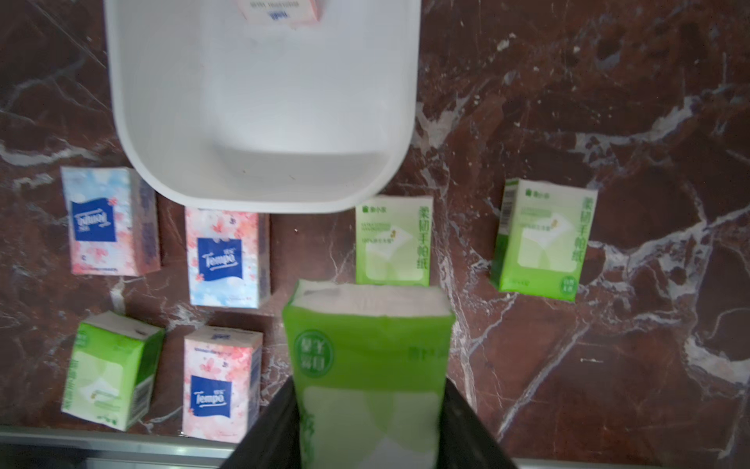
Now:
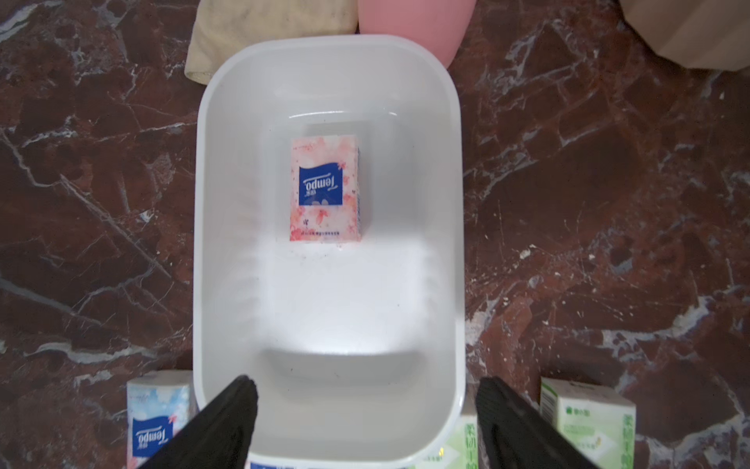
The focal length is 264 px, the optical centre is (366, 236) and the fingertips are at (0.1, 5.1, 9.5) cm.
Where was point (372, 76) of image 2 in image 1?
out of view
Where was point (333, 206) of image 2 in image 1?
out of view
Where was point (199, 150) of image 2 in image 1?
out of view
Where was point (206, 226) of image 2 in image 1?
out of view
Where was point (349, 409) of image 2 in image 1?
[298, 194]
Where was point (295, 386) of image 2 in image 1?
[244, 182]
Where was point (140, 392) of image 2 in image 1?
[75, 174]
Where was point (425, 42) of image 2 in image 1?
out of view
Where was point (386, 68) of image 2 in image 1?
out of view
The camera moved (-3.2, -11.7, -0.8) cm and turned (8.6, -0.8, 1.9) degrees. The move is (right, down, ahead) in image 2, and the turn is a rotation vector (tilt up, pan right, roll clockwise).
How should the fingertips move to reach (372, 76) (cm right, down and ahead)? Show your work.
In image 1: out of view, so can't triangulate
Depth by eye ≈ 18.5 cm
Right of the camera ≈ 0.4 cm
Down from the camera ≈ -10.5 cm
From the fingertips = (right, down, depth) − fingertips = (0.4, -10.5, 18.5) − (0.1, 5.1, 9.5) = (0.3, -15.6, 9.0) cm
Between the fingers? no
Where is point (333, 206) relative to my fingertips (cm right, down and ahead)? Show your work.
In image 1: out of view, so can't triangulate
Depth by eye ≈ 19.3 cm
Right of the camera ≈ -2.4 cm
Down from the camera ≈ -2.0 cm
From the fingertips = (right, down, depth) − fingertips = (-2.4, -2.0, 19.3) − (0.1, 5.1, 9.5) = (-2.5, -7.1, 9.8) cm
Between the fingers? no
